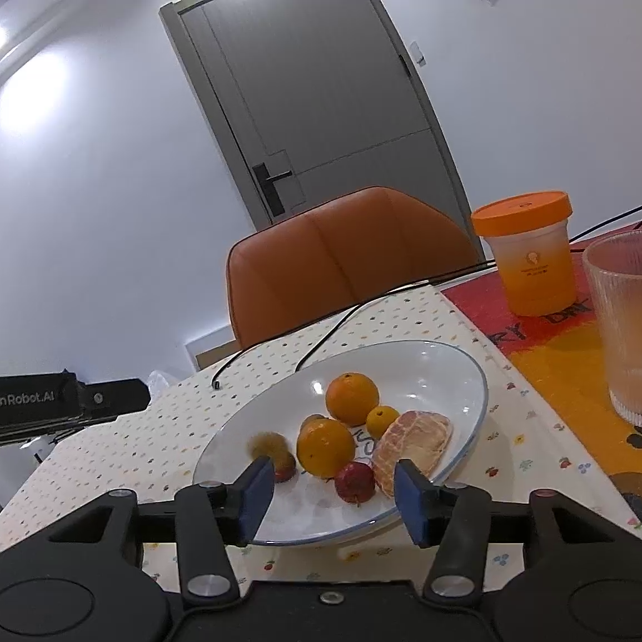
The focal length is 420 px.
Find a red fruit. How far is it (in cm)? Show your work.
Location: (355, 482)
Edge pixels: (349, 462), (359, 503)
Span in the image = √((359 - 349)² + (503 - 462)²) = 42 px
Real span ≈ 2.5 cm
Depth = focal length × real span / span in the image = 420 × 2.5 / 42 = 25.0 cm
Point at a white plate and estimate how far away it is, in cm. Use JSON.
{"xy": [414, 374], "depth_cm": 31.6}
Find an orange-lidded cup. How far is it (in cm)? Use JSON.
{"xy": [525, 229], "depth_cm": 32.5}
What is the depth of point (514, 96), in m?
0.878
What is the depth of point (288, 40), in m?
1.346
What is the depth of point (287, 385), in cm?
36.1
